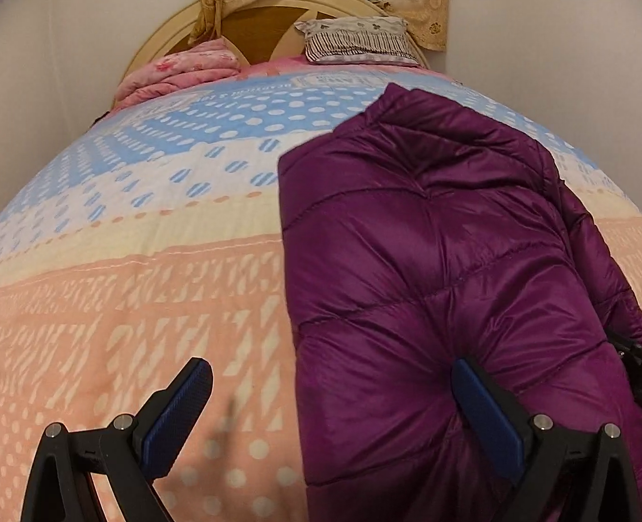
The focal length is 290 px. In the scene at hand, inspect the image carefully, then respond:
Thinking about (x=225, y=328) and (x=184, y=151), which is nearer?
(x=225, y=328)

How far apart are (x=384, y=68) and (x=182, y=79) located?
2.468ft

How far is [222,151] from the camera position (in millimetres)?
324

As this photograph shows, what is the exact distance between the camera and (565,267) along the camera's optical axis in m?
0.11

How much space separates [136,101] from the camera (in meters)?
0.81

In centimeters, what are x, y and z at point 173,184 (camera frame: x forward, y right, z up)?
(27.3, -15.6, 8.2)

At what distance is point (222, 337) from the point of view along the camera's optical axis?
0.15m

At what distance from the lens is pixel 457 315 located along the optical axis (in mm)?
112

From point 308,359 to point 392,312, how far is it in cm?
3.8

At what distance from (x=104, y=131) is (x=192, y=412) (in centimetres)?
86.9

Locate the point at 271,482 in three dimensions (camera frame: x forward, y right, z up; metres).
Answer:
(0.092, -0.021, -0.089)

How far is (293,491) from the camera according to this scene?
89 millimetres

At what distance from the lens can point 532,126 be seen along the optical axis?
0.47 metres

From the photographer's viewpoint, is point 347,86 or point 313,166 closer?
point 313,166

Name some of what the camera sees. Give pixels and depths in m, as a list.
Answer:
- patterned bedspread (115, 305): 0.163 m
- purple quilted puffer jacket (427, 252): 0.120 m
- wooden headboard (252, 29): 1.062 m
- pink folded blanket (182, 71): 0.845 m
- striped pillow (355, 43): 1.007 m

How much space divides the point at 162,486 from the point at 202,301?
4.28 inches

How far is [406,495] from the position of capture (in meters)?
0.07
